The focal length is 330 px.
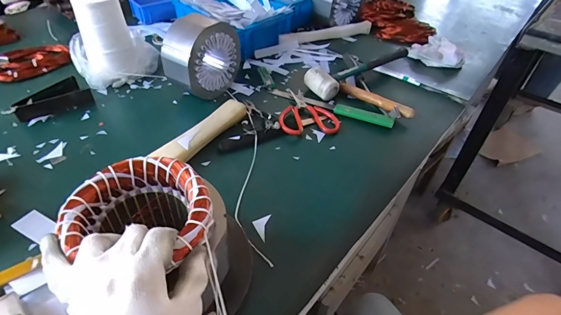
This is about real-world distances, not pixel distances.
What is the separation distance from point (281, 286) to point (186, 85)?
40.3 centimetres

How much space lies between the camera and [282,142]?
0.583 meters

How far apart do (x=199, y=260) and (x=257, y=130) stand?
0.351 meters

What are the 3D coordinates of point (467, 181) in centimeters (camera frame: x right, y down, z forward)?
(93.4, 11.8, 163.3)

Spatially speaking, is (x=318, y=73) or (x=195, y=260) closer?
(x=195, y=260)

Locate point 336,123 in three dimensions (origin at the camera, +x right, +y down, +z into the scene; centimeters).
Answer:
(10.9, -6.6, 63.2)

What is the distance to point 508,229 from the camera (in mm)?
1116

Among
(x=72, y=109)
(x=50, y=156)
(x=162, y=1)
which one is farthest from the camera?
(x=162, y=1)

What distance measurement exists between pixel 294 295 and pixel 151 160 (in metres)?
0.228

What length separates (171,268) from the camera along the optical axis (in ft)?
0.869

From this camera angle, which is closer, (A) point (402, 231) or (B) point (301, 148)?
(B) point (301, 148)

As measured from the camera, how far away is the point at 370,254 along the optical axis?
32.85 inches

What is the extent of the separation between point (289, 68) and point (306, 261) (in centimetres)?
49.6

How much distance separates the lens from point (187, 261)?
0.269 meters

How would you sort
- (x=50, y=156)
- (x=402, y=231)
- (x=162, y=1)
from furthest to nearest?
(x=402, y=231) → (x=162, y=1) → (x=50, y=156)

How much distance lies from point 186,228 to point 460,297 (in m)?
1.170

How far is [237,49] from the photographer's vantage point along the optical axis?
672 mm

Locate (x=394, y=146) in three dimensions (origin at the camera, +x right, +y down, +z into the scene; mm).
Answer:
(211, -20, 607)

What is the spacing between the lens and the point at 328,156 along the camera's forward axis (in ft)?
1.885

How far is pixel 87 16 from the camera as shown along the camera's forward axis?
62.9 cm

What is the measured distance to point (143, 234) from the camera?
25.8 cm

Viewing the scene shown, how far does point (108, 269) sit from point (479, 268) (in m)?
1.301

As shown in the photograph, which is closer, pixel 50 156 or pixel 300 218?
pixel 300 218
